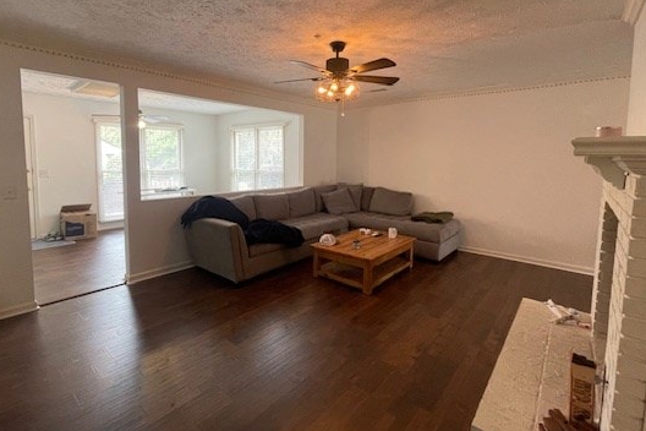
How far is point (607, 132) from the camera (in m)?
1.931
